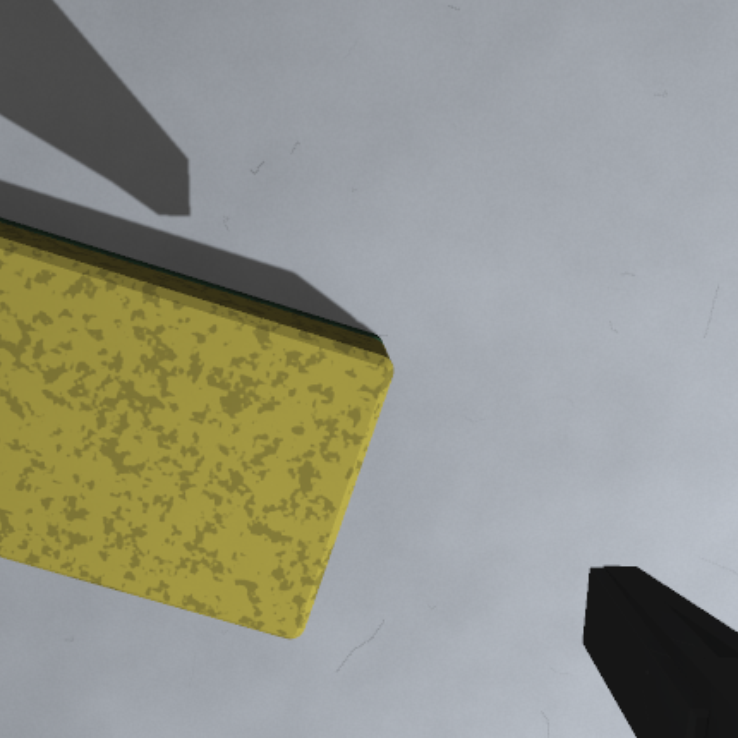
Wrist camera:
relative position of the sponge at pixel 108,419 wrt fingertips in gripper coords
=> 3.7 cm left, then 0.6 cm up, then 5.9 cm forward.
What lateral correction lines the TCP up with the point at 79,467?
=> 4.4 cm left.
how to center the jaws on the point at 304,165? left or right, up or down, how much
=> 0.6 cm right, then 6.2 cm up.
